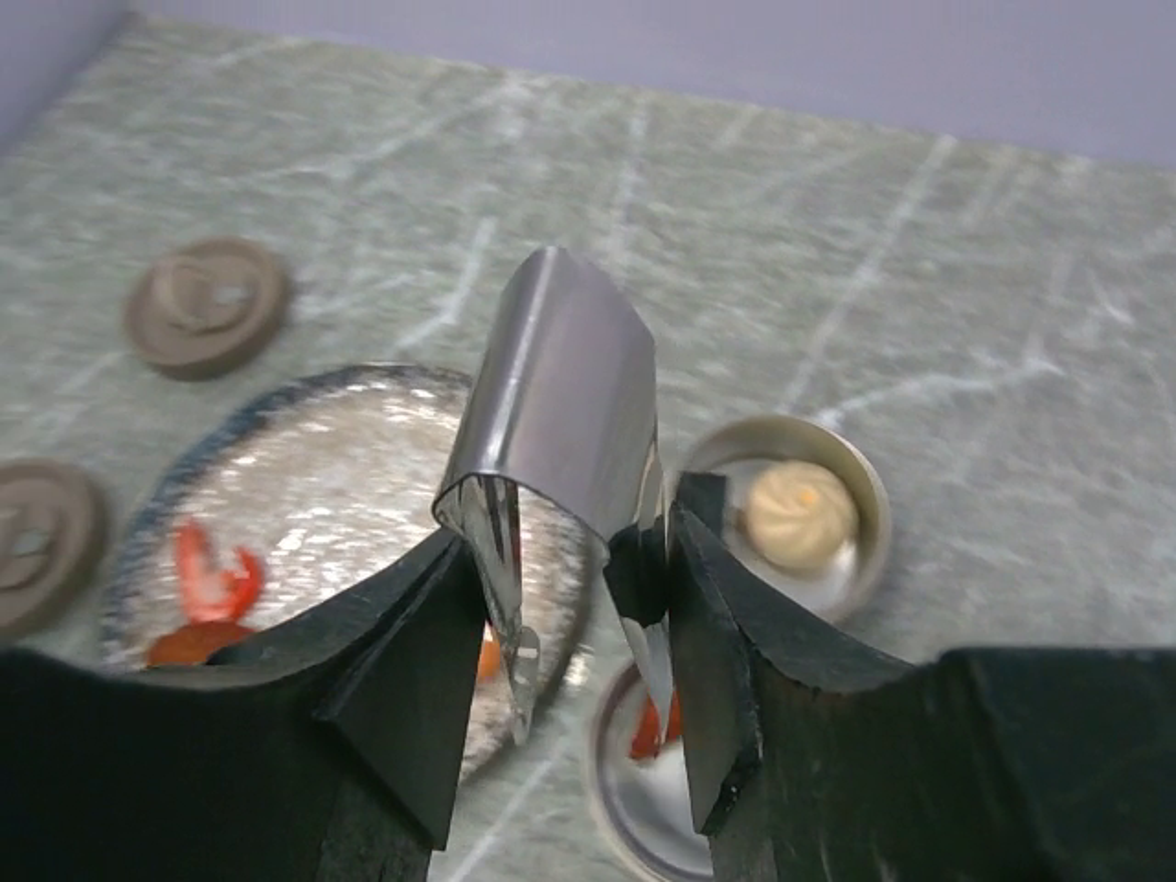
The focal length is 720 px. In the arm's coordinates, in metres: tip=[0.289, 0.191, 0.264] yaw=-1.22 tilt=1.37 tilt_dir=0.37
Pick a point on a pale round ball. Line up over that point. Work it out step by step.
Pale round ball: pixel (802, 513)
Going straight down, the gripper lands at: (575, 526)
Error right in the image ≈ 0.084 m
Error up in the image ≈ 0.087 m
Image right, in the arm's axes = (cos(yaw), sin(yaw)) = (cos(-1.22), sin(-1.22)) = (0.344, -0.939)
Image up, in the arm's axes = (-sin(yaw), cos(yaw)) = (0.939, 0.344)
Move = error right × image right + error up × image up = 0.084 × (0.344, -0.939) + 0.087 × (0.939, 0.344) = (0.111, -0.049) m
Target = tip + move = (0.289, 0.191) + (0.111, -0.049) = (0.400, 0.142) m
Distance to move = √(0.111² + (-0.049)²) = 0.121 m
Lined up to begin with (within 0.02 m)? 0.121 ≥ 0.02, so no
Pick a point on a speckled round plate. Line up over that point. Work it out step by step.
Speckled round plate: pixel (320, 476)
Going straight down, the gripper lands at: (575, 526)
Error right in the image ≈ -0.198 m
Error up in the image ≈ 0.135 m
Image right, in the arm's axes = (cos(yaw), sin(yaw)) = (cos(-1.22), sin(-1.22)) = (0.344, -0.939)
Image up, in the arm's axes = (-sin(yaw), cos(yaw)) = (0.939, 0.344)
Move = error right × image right + error up × image up = -0.198 × (0.344, -0.939) + 0.135 × (0.939, 0.344) = (0.059, 0.232) m
Target = tip + move = (0.289, 0.191) + (0.059, 0.232) = (0.348, 0.423) m
Distance to move = √(0.059² + 0.232²) = 0.239 m
Lined up to begin with (within 0.02 m)? 0.239 ≥ 0.02, so no
